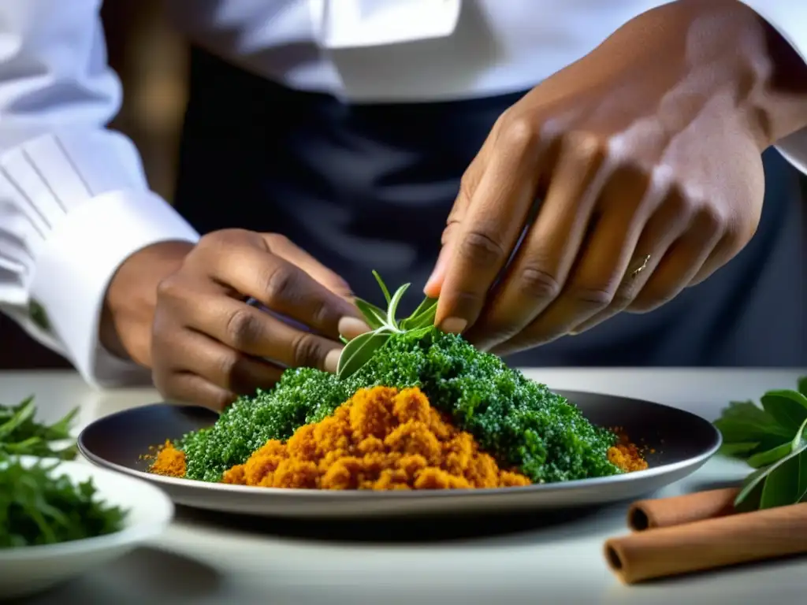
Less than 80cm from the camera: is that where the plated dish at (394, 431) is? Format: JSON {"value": true}
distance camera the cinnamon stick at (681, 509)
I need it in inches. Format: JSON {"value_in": 22.8}
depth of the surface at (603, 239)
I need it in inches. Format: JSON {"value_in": 28.0}
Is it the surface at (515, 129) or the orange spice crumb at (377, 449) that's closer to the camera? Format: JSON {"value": "orange spice crumb at (377, 449)"}
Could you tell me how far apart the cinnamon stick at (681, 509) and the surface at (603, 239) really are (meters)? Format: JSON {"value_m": 0.174}
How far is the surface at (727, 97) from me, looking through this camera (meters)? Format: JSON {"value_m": 0.786}
